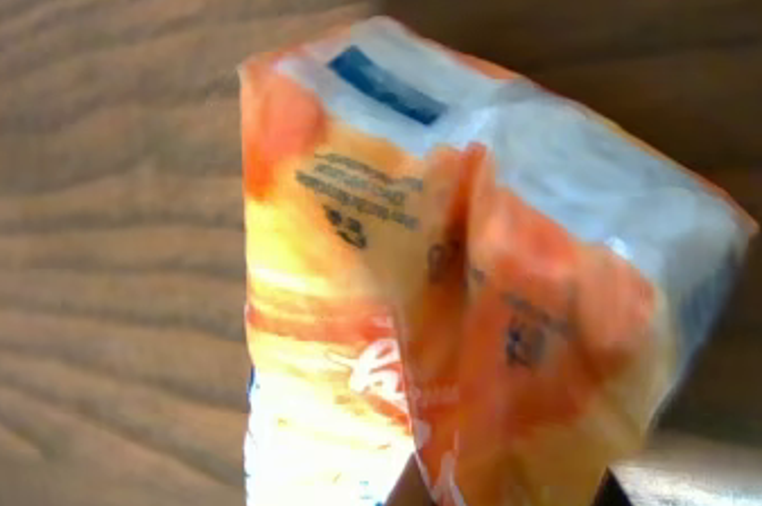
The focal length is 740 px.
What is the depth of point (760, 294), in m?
0.086
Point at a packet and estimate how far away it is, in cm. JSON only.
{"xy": [491, 254], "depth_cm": 7.1}
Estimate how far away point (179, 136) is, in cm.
12.8
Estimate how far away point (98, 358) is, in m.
0.167
